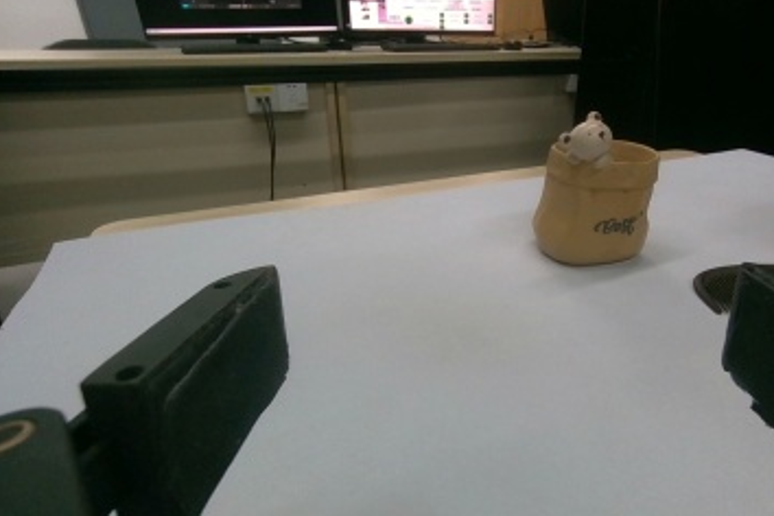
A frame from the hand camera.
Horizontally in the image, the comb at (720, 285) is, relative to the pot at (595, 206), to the right.
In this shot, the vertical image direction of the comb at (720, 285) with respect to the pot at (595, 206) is down.
